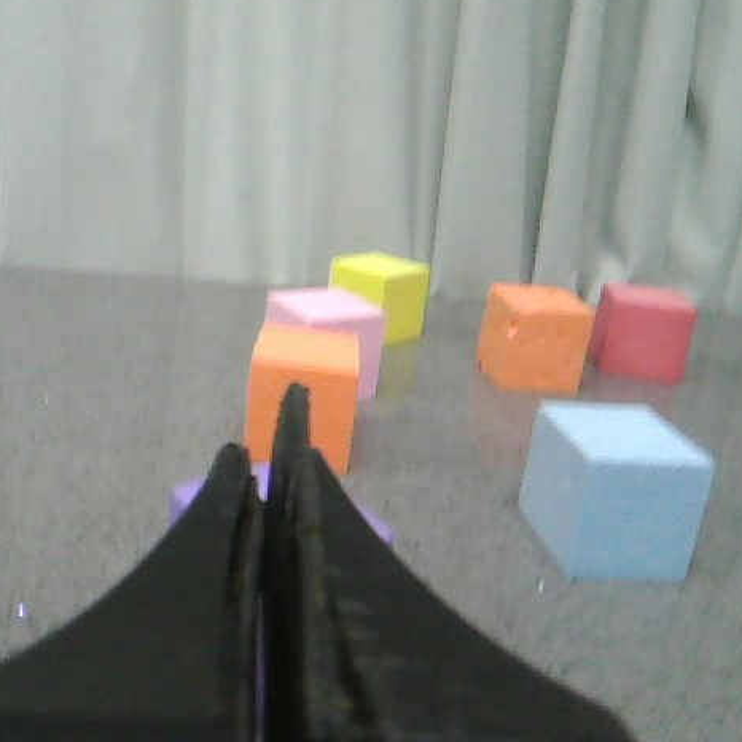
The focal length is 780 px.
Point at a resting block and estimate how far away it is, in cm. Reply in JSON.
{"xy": [537, 327], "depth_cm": 56.1}
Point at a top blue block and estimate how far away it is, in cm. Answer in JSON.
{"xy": [607, 432], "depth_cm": 37.1}
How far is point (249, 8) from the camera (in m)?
0.72
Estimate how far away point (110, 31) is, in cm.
72.0
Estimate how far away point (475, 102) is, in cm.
74.7
